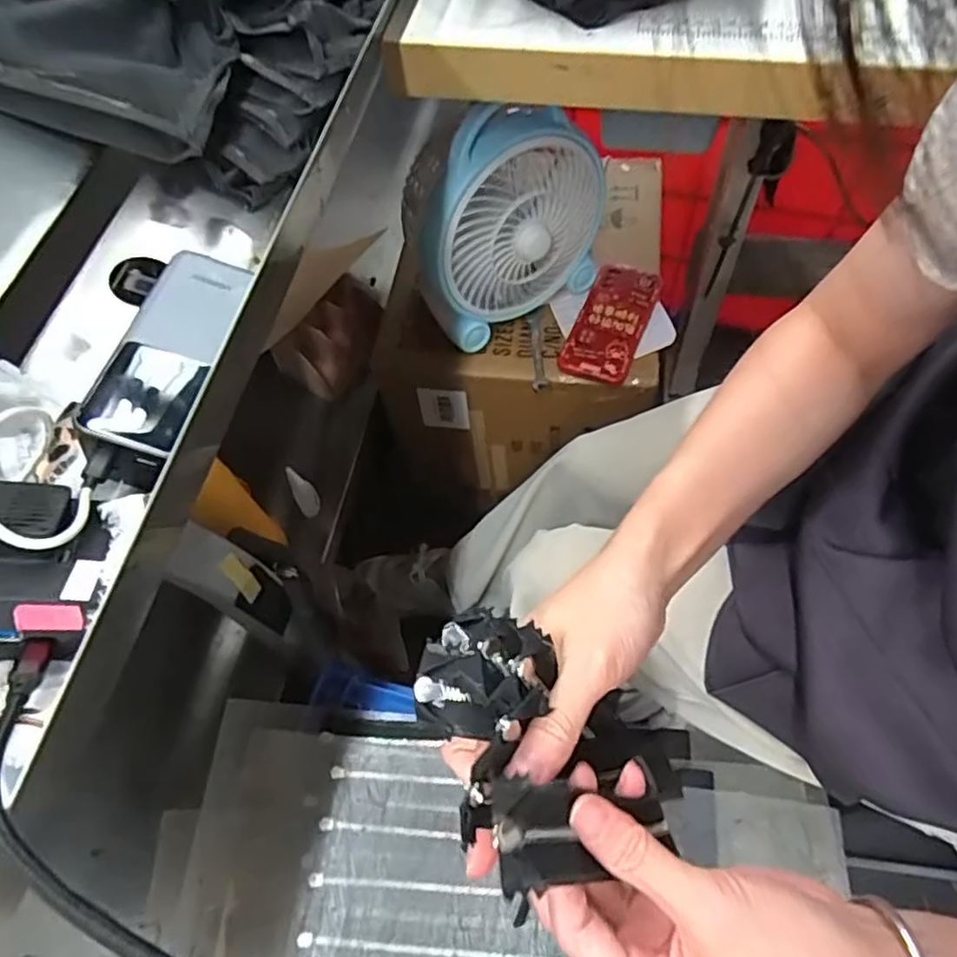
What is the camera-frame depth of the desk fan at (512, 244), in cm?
67.7
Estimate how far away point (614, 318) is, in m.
0.744
